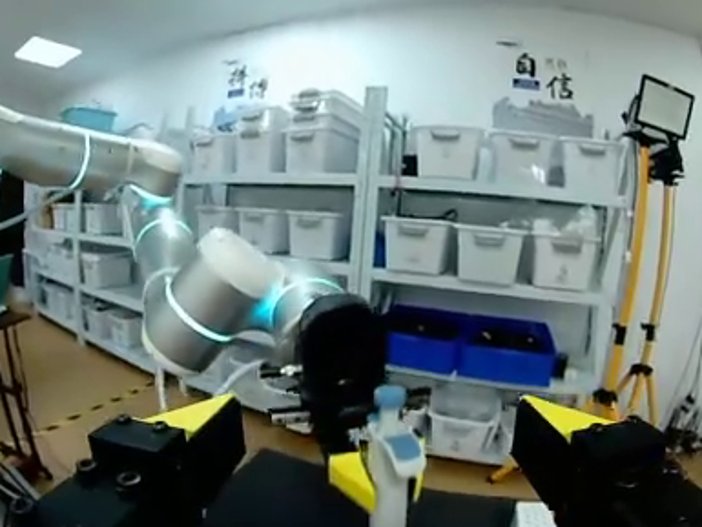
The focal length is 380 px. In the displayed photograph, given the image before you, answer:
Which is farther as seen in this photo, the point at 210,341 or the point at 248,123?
the point at 248,123

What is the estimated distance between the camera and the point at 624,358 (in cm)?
171.7

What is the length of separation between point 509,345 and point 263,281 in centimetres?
157.0

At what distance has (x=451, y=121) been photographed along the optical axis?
6.732ft

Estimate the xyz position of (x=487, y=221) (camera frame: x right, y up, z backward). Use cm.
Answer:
(71.9, 22.4, -193.8)

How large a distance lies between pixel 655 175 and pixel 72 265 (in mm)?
4193

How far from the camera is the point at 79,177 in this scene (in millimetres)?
487

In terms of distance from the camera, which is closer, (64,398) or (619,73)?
(619,73)

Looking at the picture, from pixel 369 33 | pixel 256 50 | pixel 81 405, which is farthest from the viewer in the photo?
pixel 256 50

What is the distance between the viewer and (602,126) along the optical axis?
1.73 meters

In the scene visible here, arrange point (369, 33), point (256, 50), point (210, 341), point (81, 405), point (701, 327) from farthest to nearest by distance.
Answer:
point (256, 50) → point (369, 33) → point (81, 405) → point (701, 327) → point (210, 341)

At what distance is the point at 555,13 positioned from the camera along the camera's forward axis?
1750mm

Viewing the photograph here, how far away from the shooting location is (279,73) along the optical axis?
244.5 cm

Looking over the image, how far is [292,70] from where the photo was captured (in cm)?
241.0

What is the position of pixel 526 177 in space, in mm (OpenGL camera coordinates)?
(733, 365, -1478)

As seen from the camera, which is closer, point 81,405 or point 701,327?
point 701,327

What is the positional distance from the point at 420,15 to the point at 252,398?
8.341ft

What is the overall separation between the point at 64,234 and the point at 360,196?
2.87 metres

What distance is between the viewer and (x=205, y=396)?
2.25 meters

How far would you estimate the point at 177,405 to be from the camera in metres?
2.09

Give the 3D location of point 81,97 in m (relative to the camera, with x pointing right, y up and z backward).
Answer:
(-3.311, 1.981, -3.491)

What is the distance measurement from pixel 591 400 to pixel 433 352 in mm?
745

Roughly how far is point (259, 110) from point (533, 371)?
185.1 cm
